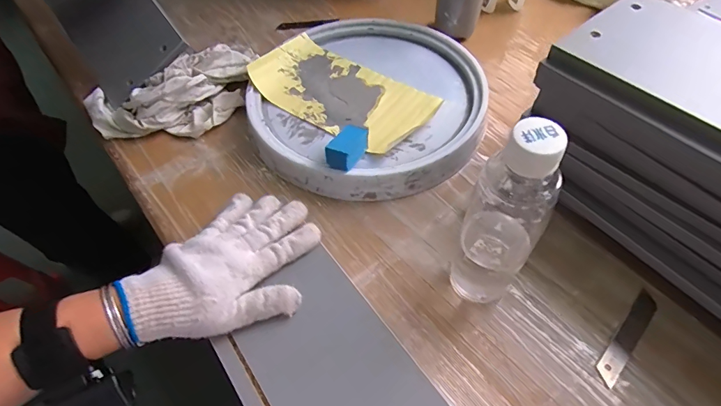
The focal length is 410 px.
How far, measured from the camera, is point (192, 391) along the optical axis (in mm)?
478

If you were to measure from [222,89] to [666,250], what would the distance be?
0.567 m

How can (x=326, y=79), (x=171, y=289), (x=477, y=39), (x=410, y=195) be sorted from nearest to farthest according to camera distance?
(x=171, y=289) < (x=410, y=195) < (x=326, y=79) < (x=477, y=39)

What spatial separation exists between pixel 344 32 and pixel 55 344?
50.3 cm

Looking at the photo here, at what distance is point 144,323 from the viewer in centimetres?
31.5

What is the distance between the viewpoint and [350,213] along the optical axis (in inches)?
17.40

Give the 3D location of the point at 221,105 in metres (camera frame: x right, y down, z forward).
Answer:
(-0.175, -0.123, 0.523)

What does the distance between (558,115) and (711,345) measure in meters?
0.250

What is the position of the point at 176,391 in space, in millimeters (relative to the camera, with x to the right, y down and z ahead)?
(-209, 213, 469)

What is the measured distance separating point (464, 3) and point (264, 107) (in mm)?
315

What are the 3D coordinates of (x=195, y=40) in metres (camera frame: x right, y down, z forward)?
(-0.259, -0.254, 0.650)

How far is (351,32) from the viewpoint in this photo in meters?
0.603

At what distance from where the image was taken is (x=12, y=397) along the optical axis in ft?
0.951

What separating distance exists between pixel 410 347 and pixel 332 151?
203 mm

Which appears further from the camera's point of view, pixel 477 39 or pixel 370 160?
pixel 477 39

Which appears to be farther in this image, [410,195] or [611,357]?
[410,195]

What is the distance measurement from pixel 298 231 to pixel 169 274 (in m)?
0.116

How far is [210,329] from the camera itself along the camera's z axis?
1.117ft

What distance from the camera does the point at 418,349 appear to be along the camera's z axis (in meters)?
0.360

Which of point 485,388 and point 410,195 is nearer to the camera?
point 485,388

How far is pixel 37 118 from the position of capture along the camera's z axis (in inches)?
27.16

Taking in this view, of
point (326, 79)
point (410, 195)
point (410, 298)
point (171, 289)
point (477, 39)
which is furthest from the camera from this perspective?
point (477, 39)

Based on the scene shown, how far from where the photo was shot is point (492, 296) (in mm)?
381
